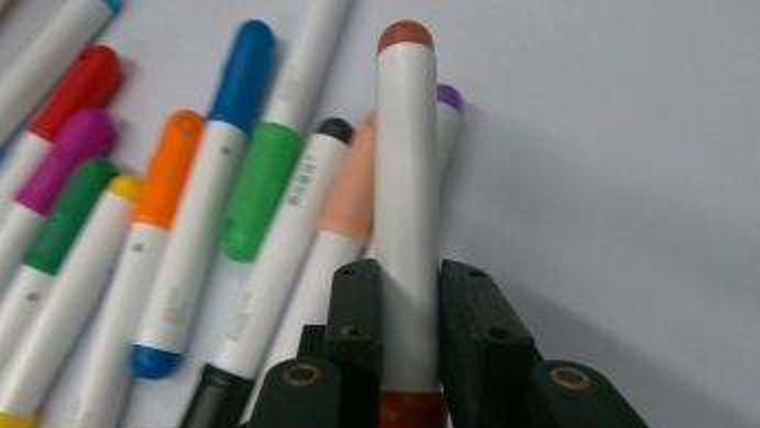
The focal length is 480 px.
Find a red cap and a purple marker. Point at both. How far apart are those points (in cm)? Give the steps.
Red cap: pixel (91, 82), depth ≈ 19.7 cm
Purple marker: pixel (86, 137), depth ≈ 18.8 cm
Difference across the image ≈ 2.6 cm
Depth difference = 19.7 - 18.8 = 0.9 cm
Straight-line distance = √(difference across the image² + depth difference²) = √(2.6² + 0.9²) = 2.8 cm
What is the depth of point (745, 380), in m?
0.122
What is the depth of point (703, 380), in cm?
12.4
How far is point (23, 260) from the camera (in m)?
0.185
